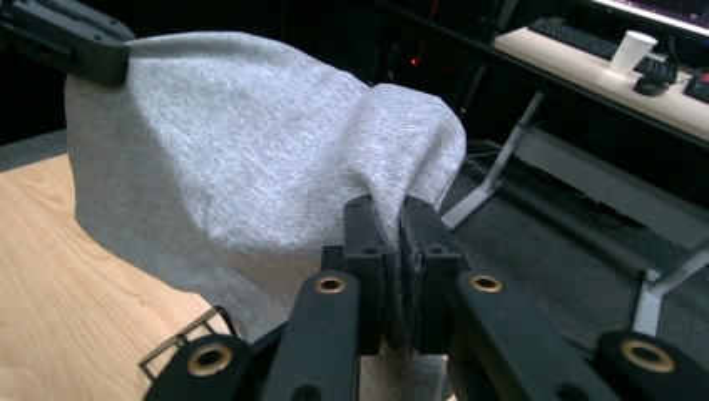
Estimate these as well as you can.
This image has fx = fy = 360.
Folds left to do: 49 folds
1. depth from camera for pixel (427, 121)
6.1 in
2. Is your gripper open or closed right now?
It is closed on the grey fabric.
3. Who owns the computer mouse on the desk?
I can't tell from the photo.
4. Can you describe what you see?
Black gripper fingers are pinching a piece of grey fabric, which a second black gripper also seems to hold at the upper left, above a light wooden tabletop, with a desk holding keyboards, a mouse and a white cup in the background.
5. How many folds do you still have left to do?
49 folds
